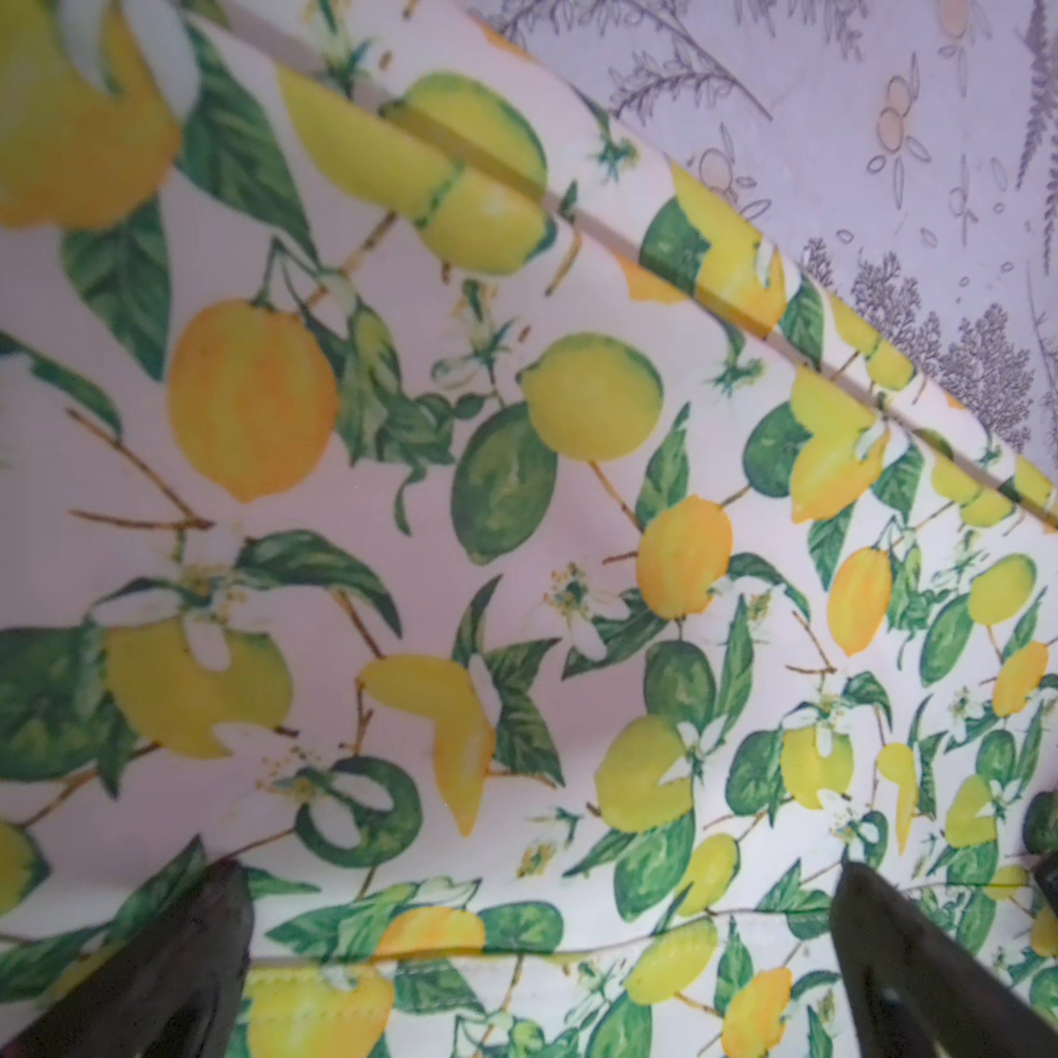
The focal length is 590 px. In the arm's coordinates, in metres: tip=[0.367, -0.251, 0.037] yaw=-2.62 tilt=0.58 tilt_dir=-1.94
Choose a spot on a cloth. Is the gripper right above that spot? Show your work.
Cloth: at (289, 516)
Where the gripper would land: (497, 839)
Error right in the image ~ -0.033 m
Error up in the image ~ 0.057 m
Image right, in the arm's axes = (cos(yaw), sin(yaw)) = (cos(-2.62), sin(-2.62)) = (-0.867, -0.498)
Image up, in the arm's axes = (-sin(yaw), cos(yaw)) = (0.498, -0.867)
Move = error right * image right + error up * image up = -0.033 * (-0.867, -0.498) + 0.057 * (0.498, -0.867) = (0.057, -0.033) m
Goal = tip + move = (0.367, -0.251) + (0.057, -0.033) = (0.424, -0.284) m
Length of the move = sqrt(0.057**2 + (-0.033)**2) = 0.066 m
Lined up (within 0.02 m)? 0.066 >= 0.02, so no
